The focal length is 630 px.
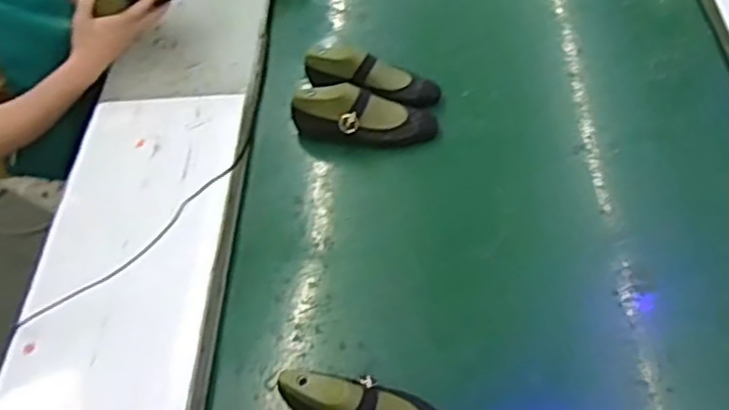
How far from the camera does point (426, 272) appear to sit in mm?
932

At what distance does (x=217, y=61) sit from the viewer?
115.9cm

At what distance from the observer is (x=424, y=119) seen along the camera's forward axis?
105.7 cm

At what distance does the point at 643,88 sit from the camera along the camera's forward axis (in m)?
1.082

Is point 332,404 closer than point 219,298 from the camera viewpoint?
Yes

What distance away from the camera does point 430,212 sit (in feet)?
3.258

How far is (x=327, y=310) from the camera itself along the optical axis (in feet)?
2.907

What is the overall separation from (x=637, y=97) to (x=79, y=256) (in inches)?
36.82

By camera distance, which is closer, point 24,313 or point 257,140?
point 24,313

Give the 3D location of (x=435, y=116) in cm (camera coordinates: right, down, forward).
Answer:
(12.7, -15.0, 107.2)

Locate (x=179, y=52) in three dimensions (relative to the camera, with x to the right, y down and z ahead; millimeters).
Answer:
(-319, -269, 1199)

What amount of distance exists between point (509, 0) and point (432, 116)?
474 mm

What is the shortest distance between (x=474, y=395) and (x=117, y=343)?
47.5cm

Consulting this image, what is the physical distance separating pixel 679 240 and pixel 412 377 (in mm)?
434

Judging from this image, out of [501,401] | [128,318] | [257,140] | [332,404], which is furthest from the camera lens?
[257,140]

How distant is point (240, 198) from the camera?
40.32 inches

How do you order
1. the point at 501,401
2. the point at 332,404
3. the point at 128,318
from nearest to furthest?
the point at 332,404, the point at 501,401, the point at 128,318

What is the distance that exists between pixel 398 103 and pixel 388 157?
0.091 metres

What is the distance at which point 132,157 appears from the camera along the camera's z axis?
1052mm

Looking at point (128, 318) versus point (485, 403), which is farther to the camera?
point (128, 318)

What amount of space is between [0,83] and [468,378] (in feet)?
3.065

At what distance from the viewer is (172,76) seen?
1162 millimetres

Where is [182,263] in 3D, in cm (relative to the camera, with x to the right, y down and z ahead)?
(-24.7, 8.4, 93.1)
